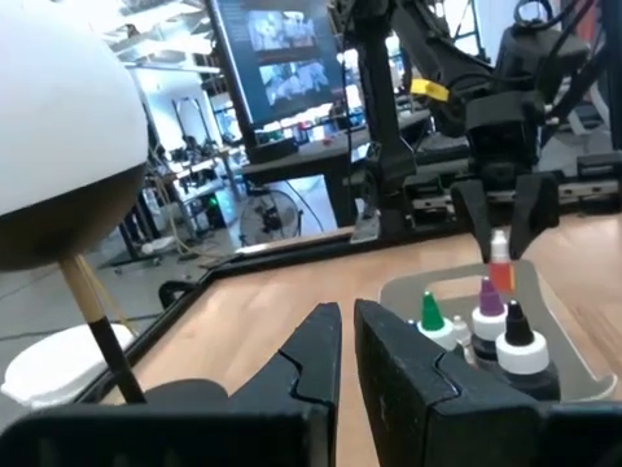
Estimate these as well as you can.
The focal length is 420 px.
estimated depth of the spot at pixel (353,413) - 37.2 centimetres
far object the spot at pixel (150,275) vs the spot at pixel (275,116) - the spot at pixel (150,275)
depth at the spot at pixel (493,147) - 38.1 centimetres
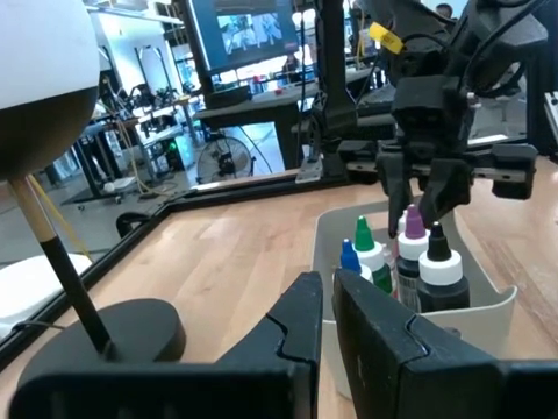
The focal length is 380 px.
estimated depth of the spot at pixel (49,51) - 24.3 centimetres
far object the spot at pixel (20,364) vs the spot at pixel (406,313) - the spot at pixel (20,364)
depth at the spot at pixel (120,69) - 424.2 centimetres
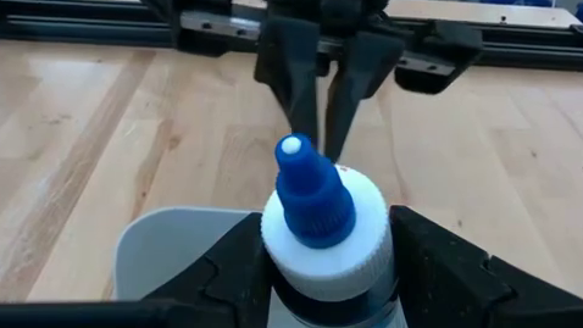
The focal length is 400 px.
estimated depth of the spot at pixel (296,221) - 7.5 centimetres
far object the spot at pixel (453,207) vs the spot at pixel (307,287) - the spot at pixel (453,207)
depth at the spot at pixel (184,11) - 22.0 centimetres
